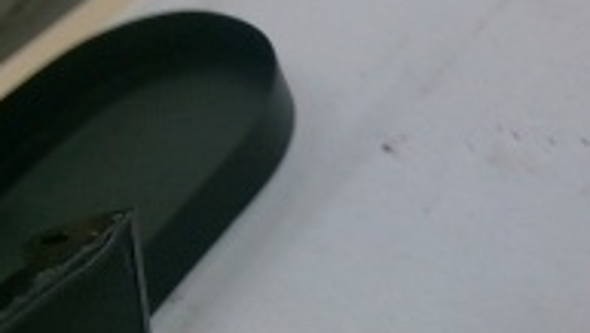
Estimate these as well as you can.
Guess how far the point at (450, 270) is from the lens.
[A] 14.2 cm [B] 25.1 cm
[B] 25.1 cm
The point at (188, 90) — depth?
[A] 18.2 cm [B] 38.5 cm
[B] 38.5 cm
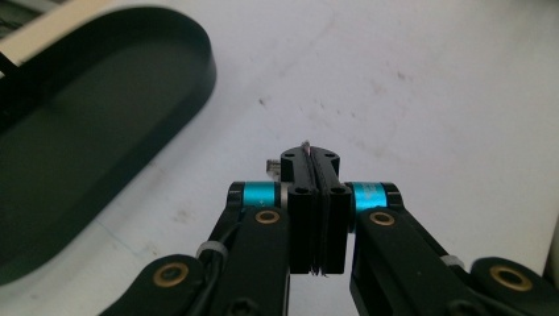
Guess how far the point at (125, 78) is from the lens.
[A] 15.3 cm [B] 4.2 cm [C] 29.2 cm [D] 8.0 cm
[C] 29.2 cm
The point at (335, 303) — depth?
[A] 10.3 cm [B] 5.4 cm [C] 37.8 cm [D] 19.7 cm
[D] 19.7 cm
